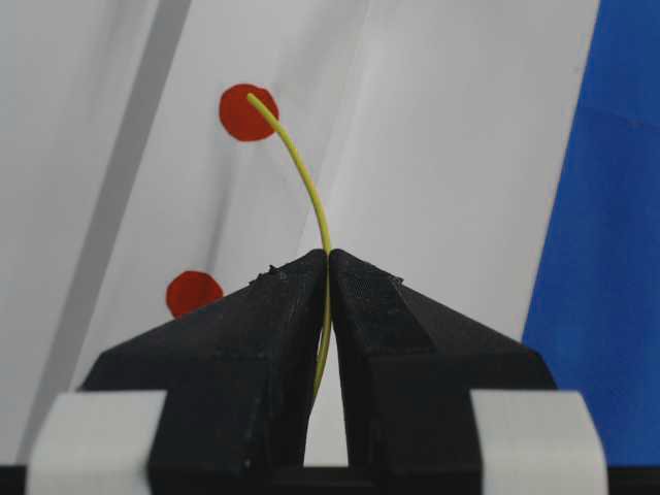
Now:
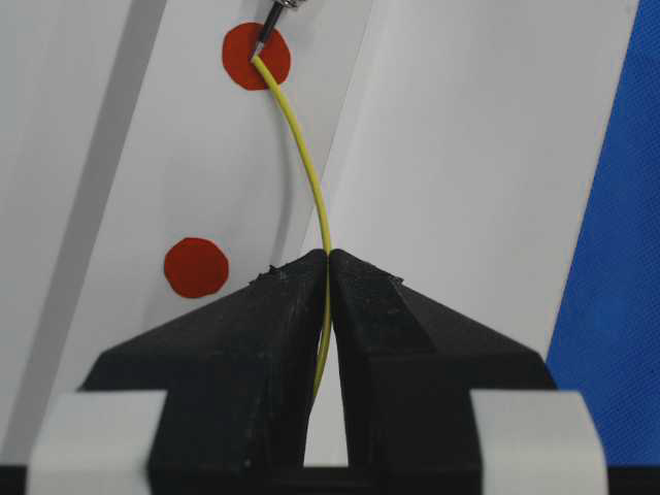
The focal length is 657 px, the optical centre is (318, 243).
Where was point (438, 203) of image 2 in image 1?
[412, 240]
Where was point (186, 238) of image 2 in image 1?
[185, 272]
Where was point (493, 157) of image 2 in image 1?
[461, 198]
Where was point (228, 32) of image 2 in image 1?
[223, 93]
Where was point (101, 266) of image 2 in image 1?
[110, 297]
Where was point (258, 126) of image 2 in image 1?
[250, 173]
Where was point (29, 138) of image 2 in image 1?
[46, 184]
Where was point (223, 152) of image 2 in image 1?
[219, 195]
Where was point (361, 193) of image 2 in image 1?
[343, 231]
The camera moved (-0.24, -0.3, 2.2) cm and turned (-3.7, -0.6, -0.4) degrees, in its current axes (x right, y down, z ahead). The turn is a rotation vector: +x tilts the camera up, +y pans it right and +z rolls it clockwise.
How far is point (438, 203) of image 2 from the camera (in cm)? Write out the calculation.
Same point in image 1: (412, 240)
Lens distortion: small
With the camera's turn undone = (412, 240) rotated by (3.7, 0.6, 0.4) degrees = (419, 198)
Parallax in x = 419 − 438 = -19 px
Pixels from centre = 419 − 318 = 101 px
Depth = (focal length × move right − pixels from centre × move ahead) ÷ parallax = (657 × (-0.24) − 101 × 2.2) ÷ (-19) = (-157.68 − 222.2) ÷ (-19) = -379.88 ÷ (-19) = 20.0 cm
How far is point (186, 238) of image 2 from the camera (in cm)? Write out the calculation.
Same point in image 1: (185, 272)
Lens distortion: small
With the camera's turn undone = (185, 272) rotated by (3.7, 0.6, 0.4) degrees = (192, 229)
Parallax in y = 229 − 238 = -9 px, too small to triangulate
Depth by eye ≈ 16.9 cm
